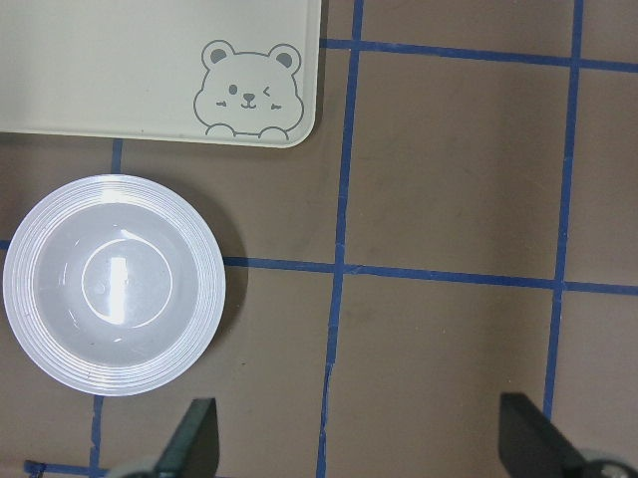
20 cm — is point x=531, y=272 closer than that to the camera? Return a boolean.
=> False
100 cm — is point x=567, y=218 closer than that to the camera? Return a boolean.
=> True
Estimate the distance that separates the plate at x=19, y=290 and point x=341, y=219. Use cm. A rough figure will do. Tell me briefly.
=> Straight line: 33 cm.
The plate at x=19, y=290 is how far from the camera? Use cm. A rough figure will do. Tell me briefly.
=> Somewhere near 46 cm.
Let me know the depth of point x=531, y=146. Use cm. A rough figure will do. Tell me briefly.
=> Roughly 50 cm.
Along the viewing direction, how far away is point x=425, y=31? Use cm. A rough figure will do. Answer in a sentence.
=> Point x=425, y=31 sits about 49 cm away.
